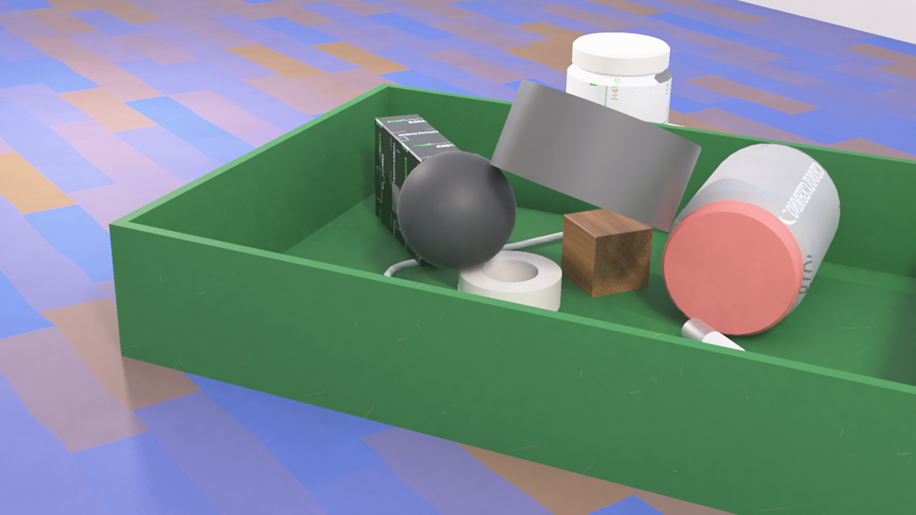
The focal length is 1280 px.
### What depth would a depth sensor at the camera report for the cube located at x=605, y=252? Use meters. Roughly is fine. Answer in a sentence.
From the lens, the cube located at x=605, y=252 is about 0.74 m away.

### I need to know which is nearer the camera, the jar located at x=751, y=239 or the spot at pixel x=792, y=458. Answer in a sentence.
Weighing the jar located at x=751, y=239 against the spot at pixel x=792, y=458 for camera distance, the nearer is the spot at pixel x=792, y=458.

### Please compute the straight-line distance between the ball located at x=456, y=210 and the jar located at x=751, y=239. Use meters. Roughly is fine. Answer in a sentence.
The distance from the ball located at x=456, y=210 to the jar located at x=751, y=239 is 0.16 m.

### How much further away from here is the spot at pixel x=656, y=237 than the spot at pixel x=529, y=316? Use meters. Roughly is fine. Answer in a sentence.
Subtracting the depth of the spot at pixel x=529, y=316 from that of the spot at pixel x=656, y=237 gives 0.27 m.

